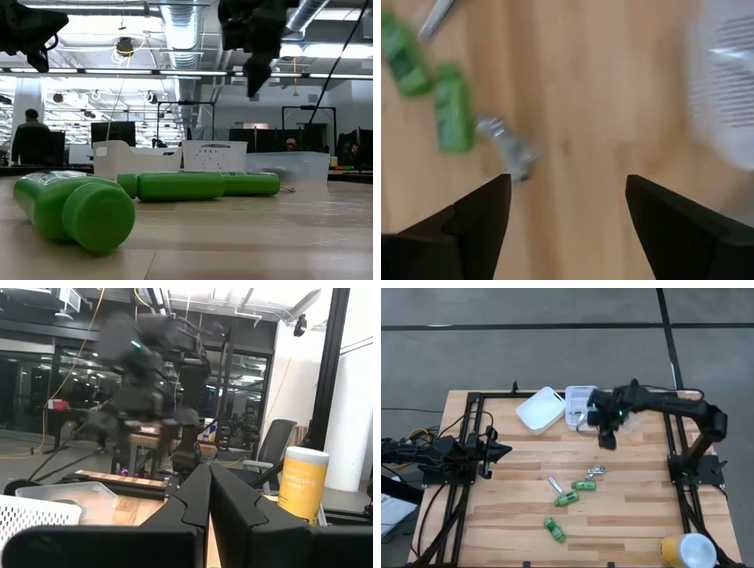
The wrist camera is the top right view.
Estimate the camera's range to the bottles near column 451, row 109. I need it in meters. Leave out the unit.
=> 0.264
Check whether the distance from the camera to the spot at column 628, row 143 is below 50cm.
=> Yes.
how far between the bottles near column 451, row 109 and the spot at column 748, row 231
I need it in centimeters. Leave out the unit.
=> 26.7
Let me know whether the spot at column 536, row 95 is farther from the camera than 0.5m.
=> No.
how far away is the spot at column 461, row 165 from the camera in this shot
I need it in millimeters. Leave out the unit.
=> 293
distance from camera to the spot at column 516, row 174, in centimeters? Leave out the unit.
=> 28.8
